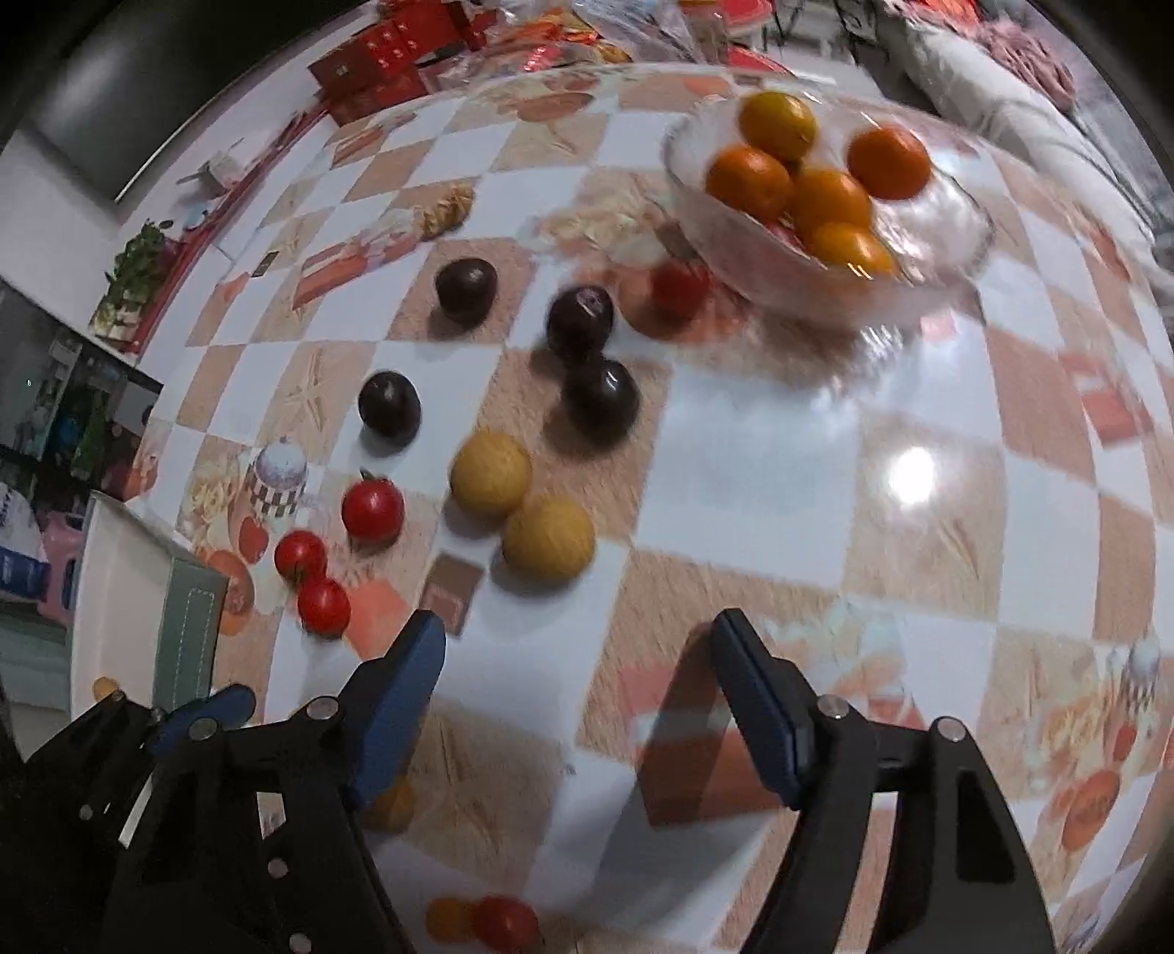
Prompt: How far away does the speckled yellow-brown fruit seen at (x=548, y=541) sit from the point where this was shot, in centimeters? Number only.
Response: 12.1

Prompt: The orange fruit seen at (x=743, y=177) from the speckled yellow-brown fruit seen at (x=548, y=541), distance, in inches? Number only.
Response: 5.8

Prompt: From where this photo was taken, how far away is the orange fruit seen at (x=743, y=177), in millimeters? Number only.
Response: 127

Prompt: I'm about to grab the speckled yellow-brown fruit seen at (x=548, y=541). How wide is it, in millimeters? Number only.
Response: 25

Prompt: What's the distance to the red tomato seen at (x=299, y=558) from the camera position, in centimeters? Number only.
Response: 14.4

